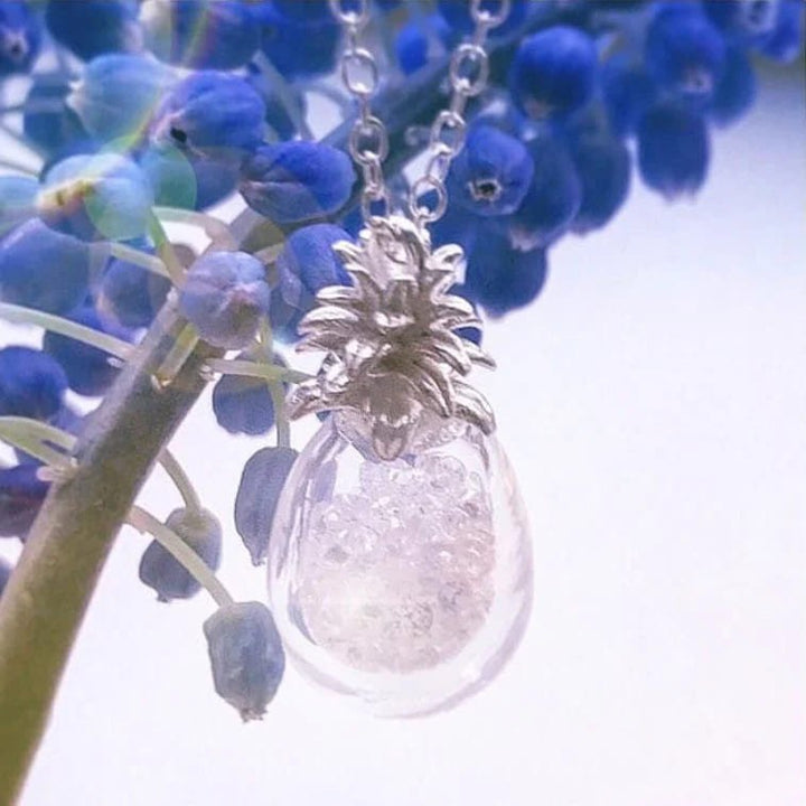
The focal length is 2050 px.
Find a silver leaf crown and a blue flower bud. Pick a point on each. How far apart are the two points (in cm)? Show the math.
Silver leaf crown: pixel (394, 337), depth ~ 10.0 cm
Blue flower bud: pixel (245, 656), depth ~ 9.9 cm
Gap across the image ~ 1.7 cm
Depth gap = 10.0 - 9.9 = 0.1 cm
Straight-line distance = sqrt(gap across the image**2 + depth gap**2) = sqrt(1.7**2 + 0.1**2) = 1.7 cm
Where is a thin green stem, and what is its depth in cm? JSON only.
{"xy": [256, 369], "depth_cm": 10.1}
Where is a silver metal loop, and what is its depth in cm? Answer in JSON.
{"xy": [469, 69], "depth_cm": 11.7}
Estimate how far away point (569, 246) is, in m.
0.129
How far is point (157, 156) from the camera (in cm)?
10.8
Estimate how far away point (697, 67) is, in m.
0.120
